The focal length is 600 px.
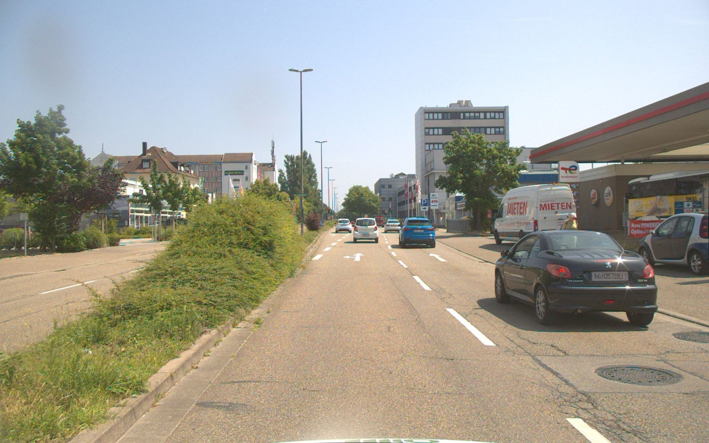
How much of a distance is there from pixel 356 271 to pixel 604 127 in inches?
731

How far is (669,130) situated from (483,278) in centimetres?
1844

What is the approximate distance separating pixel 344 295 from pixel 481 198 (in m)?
36.6

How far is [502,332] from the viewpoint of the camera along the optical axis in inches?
322

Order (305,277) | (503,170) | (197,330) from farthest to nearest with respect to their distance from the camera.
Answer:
(503,170), (305,277), (197,330)

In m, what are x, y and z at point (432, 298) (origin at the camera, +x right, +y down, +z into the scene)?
(1.42, 1.49, 11.64)

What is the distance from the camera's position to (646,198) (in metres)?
24.1

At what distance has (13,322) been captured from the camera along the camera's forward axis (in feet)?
31.5

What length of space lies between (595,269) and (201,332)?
16.7ft

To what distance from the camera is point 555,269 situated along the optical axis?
8.29 m

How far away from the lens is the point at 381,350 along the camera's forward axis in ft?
23.2

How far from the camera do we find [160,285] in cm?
802

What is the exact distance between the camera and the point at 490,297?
468 inches

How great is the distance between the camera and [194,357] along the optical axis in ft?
20.1

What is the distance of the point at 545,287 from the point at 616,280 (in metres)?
1.83

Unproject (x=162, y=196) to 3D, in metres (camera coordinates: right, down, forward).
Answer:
(-14.99, -1.53, 45.12)

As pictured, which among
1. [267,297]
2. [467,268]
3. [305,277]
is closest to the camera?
[267,297]

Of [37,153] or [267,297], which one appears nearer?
[267,297]

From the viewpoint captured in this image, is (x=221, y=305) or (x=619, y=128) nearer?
(x=221, y=305)

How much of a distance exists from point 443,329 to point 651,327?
298cm

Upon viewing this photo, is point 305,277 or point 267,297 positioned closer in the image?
point 267,297

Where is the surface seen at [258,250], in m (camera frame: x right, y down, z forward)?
(-2.04, 0.62, 11.89)

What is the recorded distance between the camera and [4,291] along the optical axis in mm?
14833
